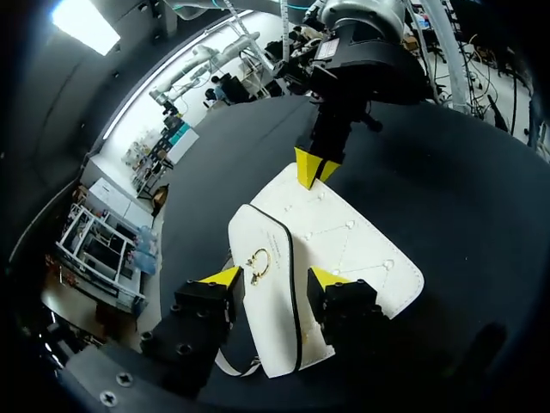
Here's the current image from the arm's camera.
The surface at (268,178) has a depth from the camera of thirty-four centimetres.
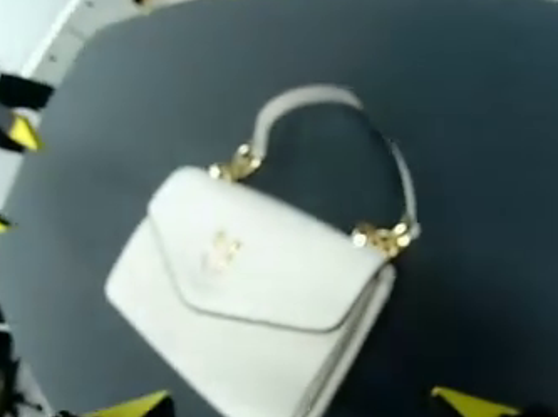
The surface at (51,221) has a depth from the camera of fifty-two centimetres.
